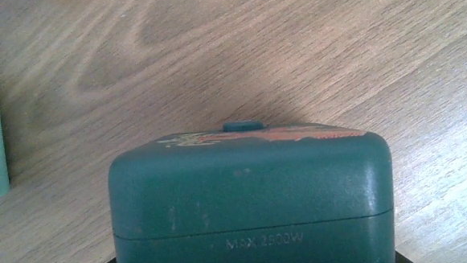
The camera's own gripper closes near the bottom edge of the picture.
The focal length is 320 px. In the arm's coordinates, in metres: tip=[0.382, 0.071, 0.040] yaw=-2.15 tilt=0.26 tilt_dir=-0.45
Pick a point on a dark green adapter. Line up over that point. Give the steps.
Dark green adapter: at (252, 228)
Going straight down, the gripper lands at: (258, 258)
Gap right in the image ≈ -0.001 m
Gap up in the image ≈ 0.023 m
Image right, in the arm's axes = (cos(yaw), sin(yaw)) = (cos(-2.15), sin(-2.15)) = (-0.547, -0.837)
Image up, in the arm's axes = (-sin(yaw), cos(yaw)) = (0.837, -0.547)
Move = gap right × image right + gap up × image up = -0.001 × (-0.547, -0.837) + 0.023 × (0.837, -0.547) = (0.020, -0.012) m
Goal = tip + move = (0.382, 0.071) + (0.020, -0.012) = (0.402, 0.059) m
Distance to move = √(0.020² + (-0.012)²) = 0.023 m
Lined up to begin with (within 0.02 m)? 0.023 ≥ 0.02, so no
